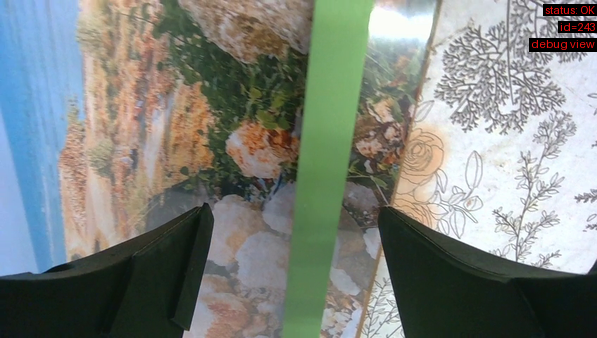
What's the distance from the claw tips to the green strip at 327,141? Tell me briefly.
The Euclidean distance from the gripper fingertips to the green strip at 327,141 is 4.1cm.
